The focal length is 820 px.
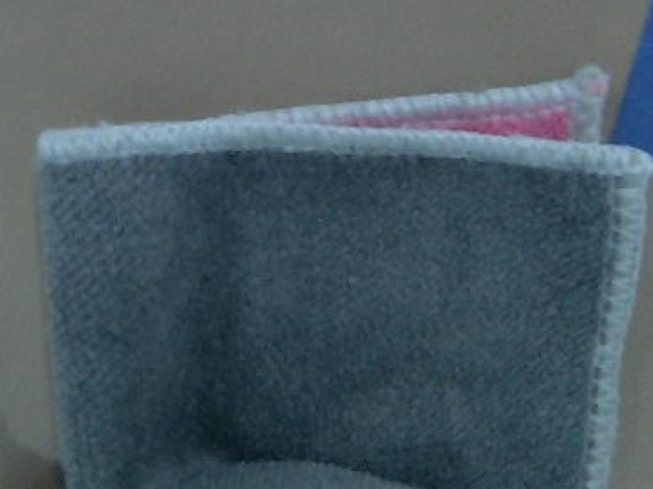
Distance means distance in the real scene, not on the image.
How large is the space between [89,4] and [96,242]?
0.141ft

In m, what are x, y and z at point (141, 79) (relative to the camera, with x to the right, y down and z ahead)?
(-0.034, -0.030, 0.147)

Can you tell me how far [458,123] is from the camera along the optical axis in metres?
0.154

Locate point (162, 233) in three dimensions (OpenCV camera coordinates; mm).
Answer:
(-30, -2, 149)

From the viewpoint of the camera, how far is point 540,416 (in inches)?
6.48

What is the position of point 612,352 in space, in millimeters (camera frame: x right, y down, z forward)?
(54, 20, 162)

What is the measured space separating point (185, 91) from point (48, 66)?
25mm

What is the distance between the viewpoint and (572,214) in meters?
0.152

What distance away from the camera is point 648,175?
0.495ft

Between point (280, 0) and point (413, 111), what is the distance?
3.2 centimetres

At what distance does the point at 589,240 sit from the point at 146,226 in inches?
3.16

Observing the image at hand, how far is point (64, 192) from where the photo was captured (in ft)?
0.463

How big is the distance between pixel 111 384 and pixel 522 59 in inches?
3.82

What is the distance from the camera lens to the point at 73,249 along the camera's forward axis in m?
0.145

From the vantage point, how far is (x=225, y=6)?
0.144 meters

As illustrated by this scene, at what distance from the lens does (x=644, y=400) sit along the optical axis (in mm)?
179

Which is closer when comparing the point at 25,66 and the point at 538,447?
the point at 25,66

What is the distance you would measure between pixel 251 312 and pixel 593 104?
0.247 feet

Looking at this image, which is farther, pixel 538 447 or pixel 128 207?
pixel 538 447

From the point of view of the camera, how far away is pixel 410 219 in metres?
0.154
